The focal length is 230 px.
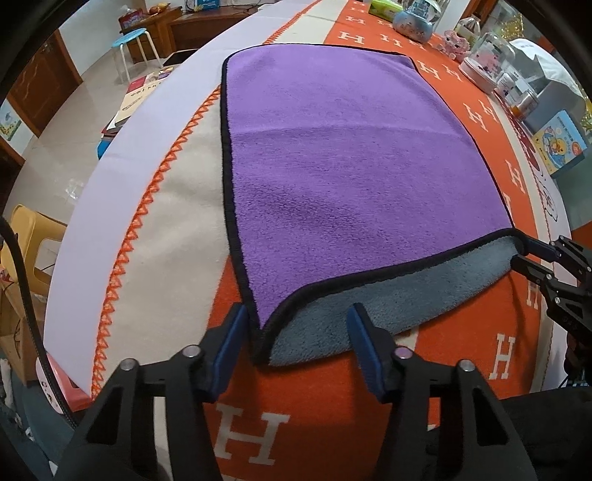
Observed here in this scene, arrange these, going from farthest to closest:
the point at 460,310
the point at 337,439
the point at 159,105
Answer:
the point at 159,105, the point at 460,310, the point at 337,439

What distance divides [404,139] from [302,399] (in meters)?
0.225

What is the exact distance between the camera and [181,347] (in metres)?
0.118

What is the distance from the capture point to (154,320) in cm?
12.0

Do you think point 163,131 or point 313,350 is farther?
point 163,131

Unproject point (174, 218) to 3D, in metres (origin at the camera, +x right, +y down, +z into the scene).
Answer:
(-0.082, -0.022, 0.139)

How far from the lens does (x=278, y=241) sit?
5.36 inches

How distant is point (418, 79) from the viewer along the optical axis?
221 millimetres

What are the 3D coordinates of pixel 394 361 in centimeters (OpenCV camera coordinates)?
(3.7, 4.1, 7.1)

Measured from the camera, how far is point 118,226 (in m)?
0.133

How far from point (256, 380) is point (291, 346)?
0.036 m

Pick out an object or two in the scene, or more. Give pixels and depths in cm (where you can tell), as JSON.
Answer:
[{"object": "yellow stool", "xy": [30, 237]}, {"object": "picture book", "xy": [562, 141]}, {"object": "grey band", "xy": [389, 300]}, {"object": "blue stool", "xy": [130, 37]}, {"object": "purple towel", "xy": [344, 155], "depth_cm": 16.0}]

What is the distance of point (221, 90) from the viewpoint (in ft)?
0.561

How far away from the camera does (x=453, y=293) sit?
13.3 centimetres

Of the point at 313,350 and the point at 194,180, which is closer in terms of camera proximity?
the point at 313,350

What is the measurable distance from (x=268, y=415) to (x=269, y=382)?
24 mm

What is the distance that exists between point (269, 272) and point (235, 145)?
0.097 metres

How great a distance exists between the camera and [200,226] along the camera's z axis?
13.9 centimetres
